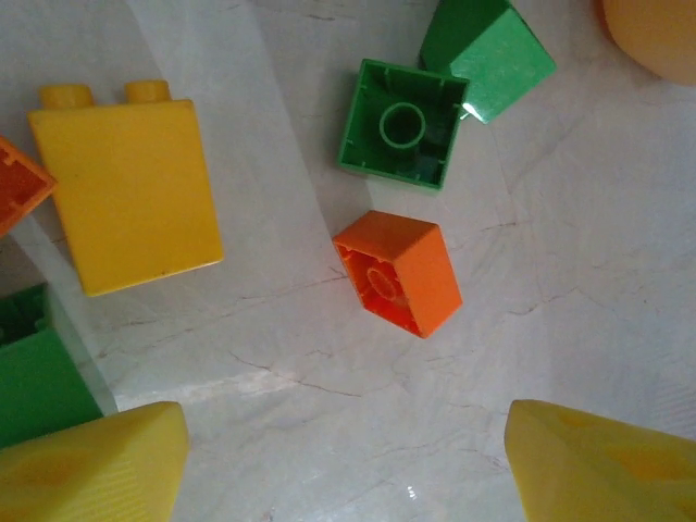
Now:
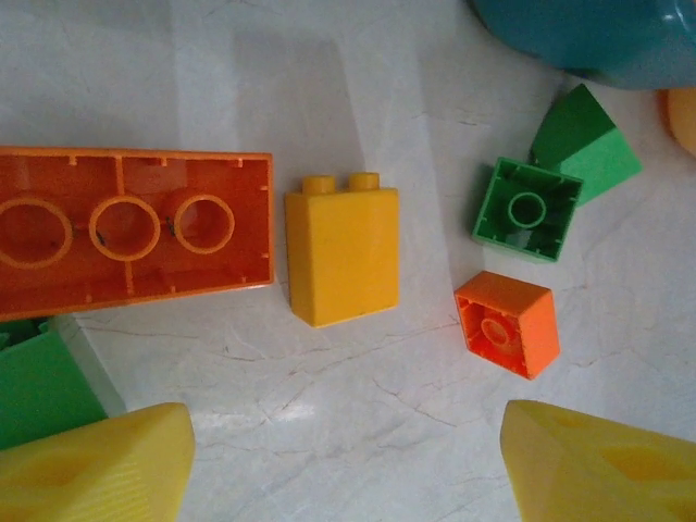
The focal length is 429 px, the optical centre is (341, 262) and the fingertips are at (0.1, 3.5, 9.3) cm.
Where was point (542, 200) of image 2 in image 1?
[419, 111]
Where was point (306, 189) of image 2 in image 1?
[44, 104]
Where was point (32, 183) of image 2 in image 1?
out of view
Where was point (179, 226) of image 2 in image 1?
out of view
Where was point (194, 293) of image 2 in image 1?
out of view
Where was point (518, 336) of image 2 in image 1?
[399, 286]
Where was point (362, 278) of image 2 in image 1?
[152, 224]
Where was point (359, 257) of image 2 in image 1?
[139, 196]
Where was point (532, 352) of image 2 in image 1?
[419, 305]
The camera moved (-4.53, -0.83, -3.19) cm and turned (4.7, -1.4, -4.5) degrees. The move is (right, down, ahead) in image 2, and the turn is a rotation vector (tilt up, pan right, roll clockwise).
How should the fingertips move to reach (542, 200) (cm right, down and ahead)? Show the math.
Same point in image 1: (419, 111)
Lens distortion: small
Corrected for the turn = (419, 111) rotated by (-4.7, 1.4, 4.5) degrees = (438, 156)
Disparity in x = 438 - 542 = -104 px
Pixels from centre = 438 - 341 = 97 px
Depth = (focal length * move right - pixels from centre * move ahead) / disparity = (429 * (-4.53) - 97 * (-3.19)) / (-104) = (-1943.37 - (-309.43)) / (-104) = -1633.94 / (-104) = 15.7 cm
Right of the camera = (x - centre x) * depth / focal length = (542 - 341) * 15.7 / 429 = 7.4 cm
Down from the camera = (y - centre y) * depth / focal length = (200 - 262) * 15.7 / 429 = -2.3 cm
From the fingertips = (right, down, depth) - fingertips = (7.4, -2.3, 15.7) - (0.1, 3.5, 9.3) = (7.3, -5.8, 6.4) cm
Would closing now pinch that exact spot? no
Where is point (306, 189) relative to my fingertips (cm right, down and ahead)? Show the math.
Same point in image 1: (44, 104)
Lens distortion: small
Corrected for the turn = (44, 104) rotated by (-4.7, 1.4, 4.5) degrees = (78, 124)
Disparity in x = 78 - 306 = -228 px
Pixels from centre = 78 - 341 = -263 px
Depth = (focal length * move right - pixels from centre * move ahead) / disparity = (429 * (-4.53) - (-263) * (-3.19)) / (-228) = (-1943.37 - 838.97) / (-228) = -2782.34 / (-228) = 12.2 cm
Right of the camera = (x - centre x) * depth / focal length = (306 - 341) * 12.2 / 429 = -1.0 cm
Down from the camera = (y - centre y) * depth / focal length = (189 - 262) * 12.2 / 429 = -2.1 cm
From the fingertips = (right, down, depth) - fingertips = (-1.0, -2.1, 12.2) - (0.1, 3.5, 9.3) = (-1.1, -5.6, 2.9) cm
Would closing now pinch that exact spot? no
